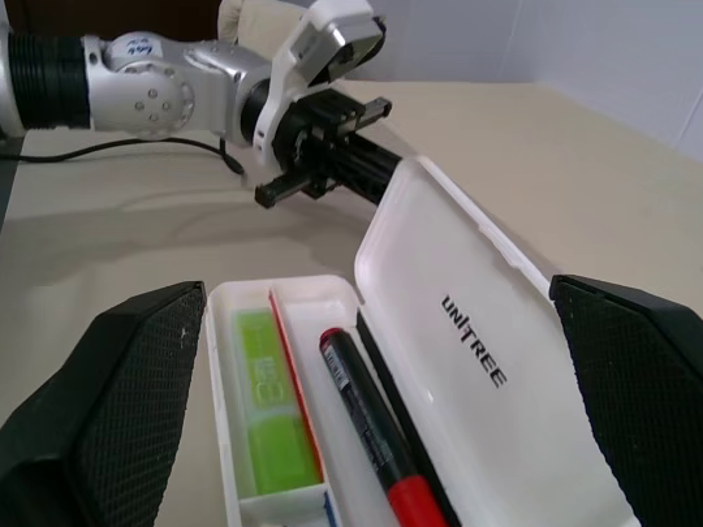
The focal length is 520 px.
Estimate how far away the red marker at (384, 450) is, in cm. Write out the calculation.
Real size ~ 1.7 cm
Edges: (370, 457), (404, 441)
Apparent size = sqrt((404 - 370)**2 + (457 - 441)**2) = 38 px
Distance = focal length * real size / apparent size = 520 * 1.7 / 38 = 23.3 cm
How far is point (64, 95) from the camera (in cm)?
29.7
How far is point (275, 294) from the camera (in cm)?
30.9
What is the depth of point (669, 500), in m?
0.07
